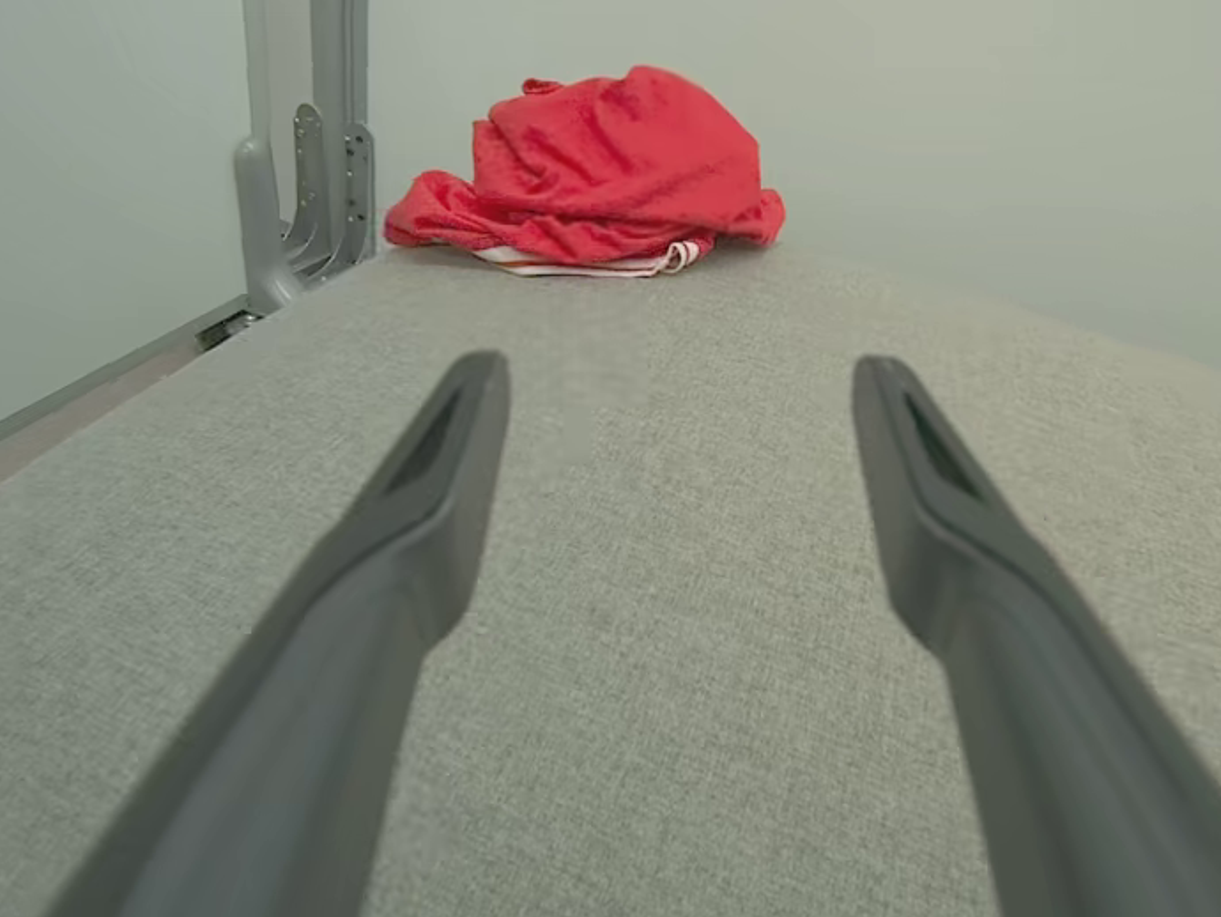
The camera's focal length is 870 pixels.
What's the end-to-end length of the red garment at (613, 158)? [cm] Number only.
18.9
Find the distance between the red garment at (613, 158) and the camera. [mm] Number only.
457
